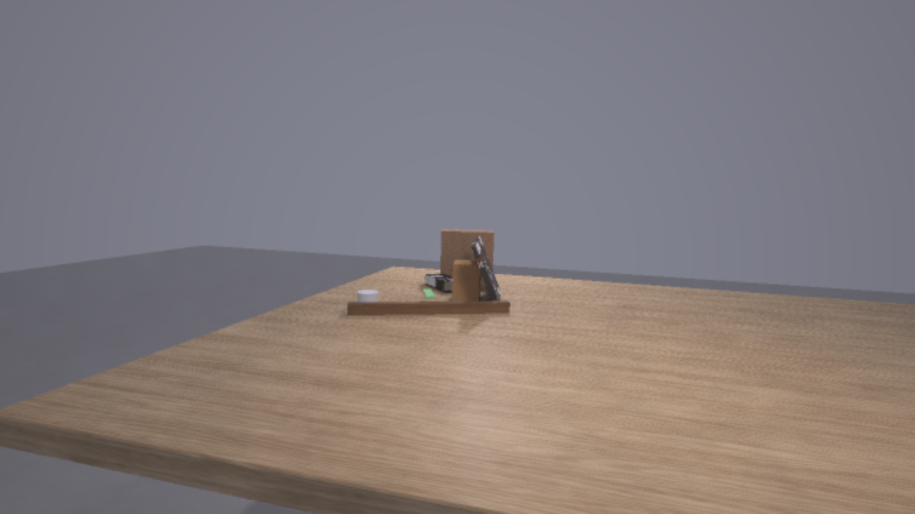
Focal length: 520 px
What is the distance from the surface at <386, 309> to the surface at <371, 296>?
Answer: Approximately 0.064 m.
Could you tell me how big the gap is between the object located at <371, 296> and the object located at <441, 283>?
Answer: Approximately 0.164 m.
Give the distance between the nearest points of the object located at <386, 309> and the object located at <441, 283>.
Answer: Approximately 0.157 m.
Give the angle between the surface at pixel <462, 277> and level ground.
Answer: Approximately 90°.
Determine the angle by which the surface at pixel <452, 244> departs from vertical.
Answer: Approximately 0°.
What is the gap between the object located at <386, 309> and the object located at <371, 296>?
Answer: Approximately 0.040 m.
